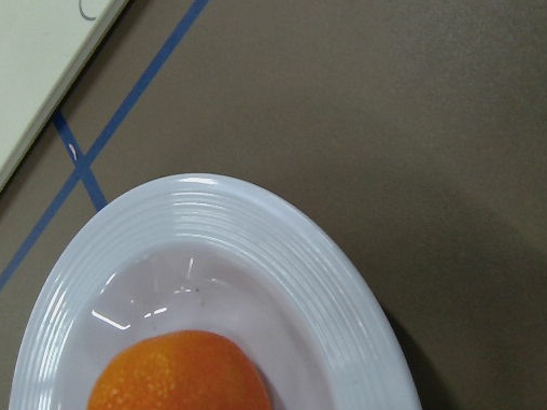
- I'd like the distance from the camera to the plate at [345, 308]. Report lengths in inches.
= 6.1
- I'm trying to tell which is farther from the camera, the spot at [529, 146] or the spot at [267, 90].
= spot at [267, 90]
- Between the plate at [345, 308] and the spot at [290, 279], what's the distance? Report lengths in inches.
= 0.9
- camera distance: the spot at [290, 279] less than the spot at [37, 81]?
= yes
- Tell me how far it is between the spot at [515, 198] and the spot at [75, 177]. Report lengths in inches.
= 10.3
